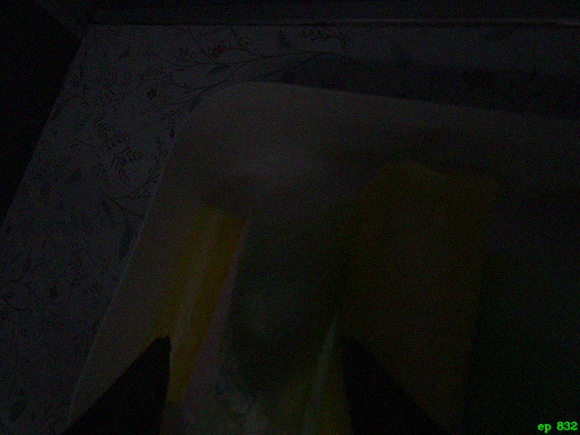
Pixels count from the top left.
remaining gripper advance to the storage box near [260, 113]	4.4 inches
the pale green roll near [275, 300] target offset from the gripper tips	0.3 inches to the right, then 0.5 inches up, then 0.5 inches forward
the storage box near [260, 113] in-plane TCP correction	0.0 inches to the right, then 2.8 inches up
